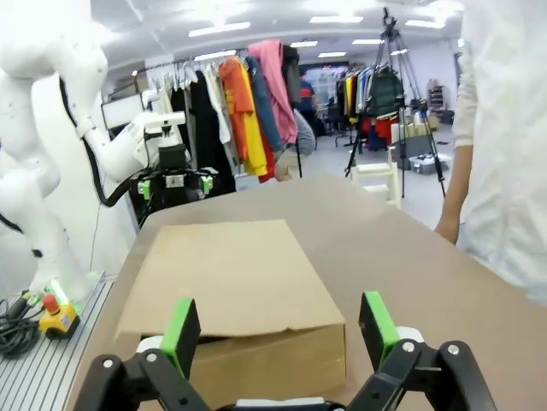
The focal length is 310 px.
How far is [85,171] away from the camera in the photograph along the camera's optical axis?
152.6 cm

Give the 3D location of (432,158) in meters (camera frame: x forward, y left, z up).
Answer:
(3.398, -1.917, 0.643)

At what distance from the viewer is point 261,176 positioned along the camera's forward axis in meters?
1.89

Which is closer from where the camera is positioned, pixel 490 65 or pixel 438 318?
pixel 438 318

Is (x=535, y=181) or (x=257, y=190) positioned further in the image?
(x=257, y=190)

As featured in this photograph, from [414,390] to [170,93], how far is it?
2.01 metres

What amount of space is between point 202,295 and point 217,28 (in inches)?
207.14

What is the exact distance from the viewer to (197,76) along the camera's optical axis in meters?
1.77

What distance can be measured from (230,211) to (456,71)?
6.29 m

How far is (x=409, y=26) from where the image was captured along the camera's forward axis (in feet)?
16.32

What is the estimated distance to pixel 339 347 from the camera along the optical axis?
0.25m

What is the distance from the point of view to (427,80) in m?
5.36

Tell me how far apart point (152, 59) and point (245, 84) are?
15.795ft

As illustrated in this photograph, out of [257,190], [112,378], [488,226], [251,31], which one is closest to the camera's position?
[112,378]

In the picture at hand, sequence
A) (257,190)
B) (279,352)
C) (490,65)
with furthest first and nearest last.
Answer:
(257,190)
(490,65)
(279,352)

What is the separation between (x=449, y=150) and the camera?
4148 mm

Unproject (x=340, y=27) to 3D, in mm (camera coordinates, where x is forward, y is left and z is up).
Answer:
(5236, -1300, 3592)

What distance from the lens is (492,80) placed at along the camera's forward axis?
36.1cm

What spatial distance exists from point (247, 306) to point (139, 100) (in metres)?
1.19

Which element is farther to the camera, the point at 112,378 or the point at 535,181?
the point at 535,181

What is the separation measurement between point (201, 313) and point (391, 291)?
0.26 m

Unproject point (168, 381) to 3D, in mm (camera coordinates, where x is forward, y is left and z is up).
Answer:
(84, 33, -53)

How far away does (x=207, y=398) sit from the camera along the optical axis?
24.4 centimetres
